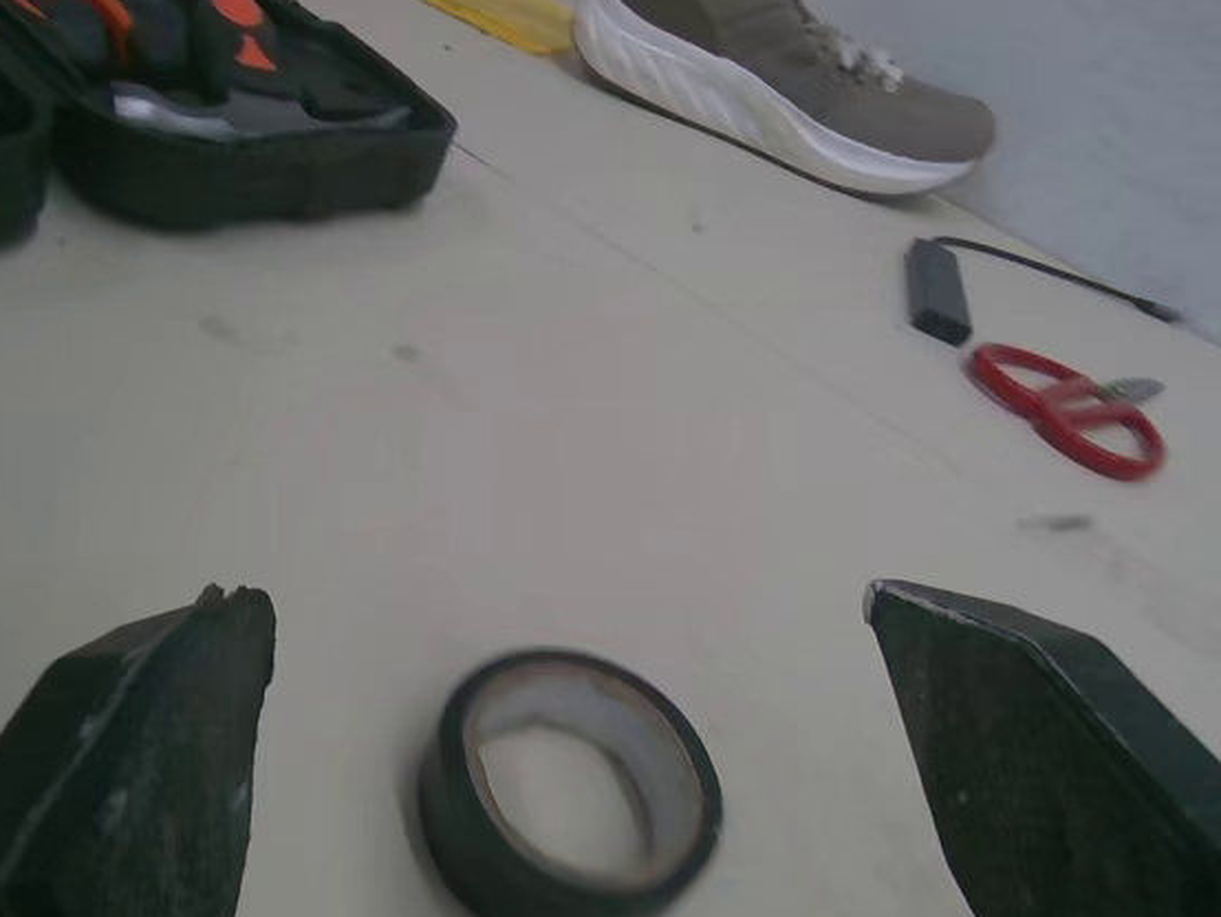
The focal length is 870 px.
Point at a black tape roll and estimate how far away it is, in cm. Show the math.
Location: (543, 902)
Endpoints: (456, 692), (668, 904)
Span in the image = sqrt((668 - 456)^2 + (904 - 692)^2) = 300 px
Physical span: about 5.4 cm
Distance from the camera = focal length * physical span / span in the image = 870 * 5.4 / 300 = 15.7 cm
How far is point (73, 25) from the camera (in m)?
0.294
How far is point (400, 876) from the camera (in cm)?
14.9
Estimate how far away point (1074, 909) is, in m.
0.065
